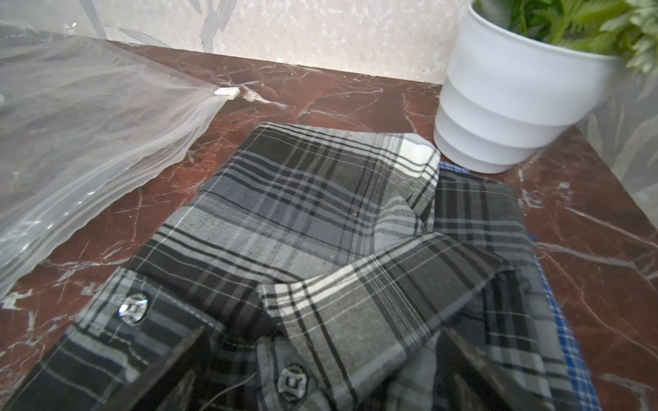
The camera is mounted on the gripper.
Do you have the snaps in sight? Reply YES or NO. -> YES
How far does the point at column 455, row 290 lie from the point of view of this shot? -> 11.9 centimetres
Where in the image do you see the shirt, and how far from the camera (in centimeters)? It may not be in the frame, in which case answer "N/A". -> column 319, row 213, 16.0 centimetres
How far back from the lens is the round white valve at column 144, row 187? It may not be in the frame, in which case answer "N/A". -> N/A
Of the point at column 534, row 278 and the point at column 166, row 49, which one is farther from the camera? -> the point at column 166, row 49
